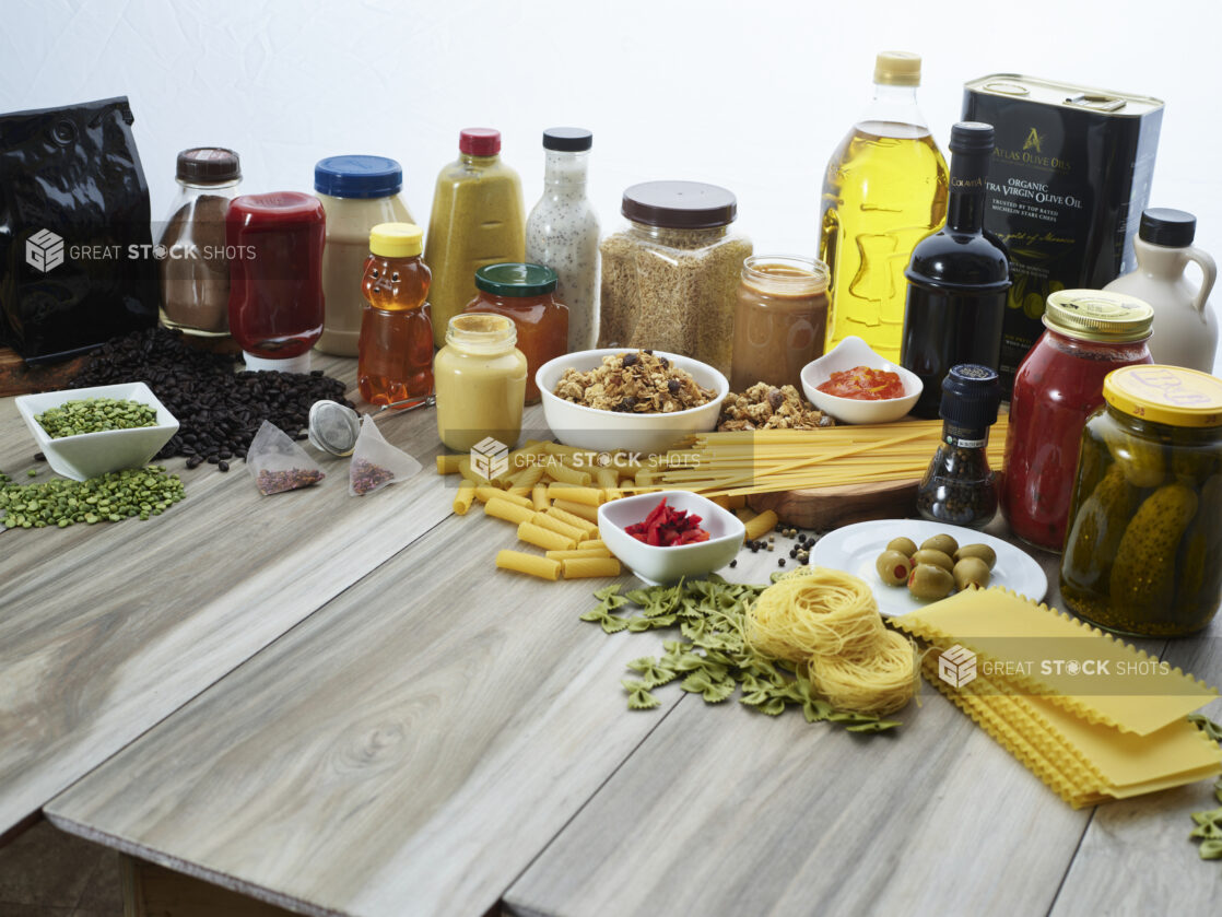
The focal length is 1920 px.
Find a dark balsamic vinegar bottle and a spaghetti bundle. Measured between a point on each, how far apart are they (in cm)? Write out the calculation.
Dark balsamic vinegar bottle: at (955, 278), depth ~ 132.4 cm
Spaghetti bundle: at (806, 459), depth ~ 129.1 cm
Difference across the image ~ 16.4 cm
Depth difference = 132.4 - 129.1 = 3.3 cm
Distance = sqrt(difference across the image**2 + depth difference**2) = sqrt(16.4**2 + 3.3**2) = 16.7 cm
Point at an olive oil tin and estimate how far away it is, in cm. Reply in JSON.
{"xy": [1060, 188], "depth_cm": 138.6}
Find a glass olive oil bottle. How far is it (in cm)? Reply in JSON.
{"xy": [880, 208], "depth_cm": 142.3}
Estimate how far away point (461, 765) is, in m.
1.041
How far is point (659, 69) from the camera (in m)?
1.681
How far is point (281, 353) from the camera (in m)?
1.451
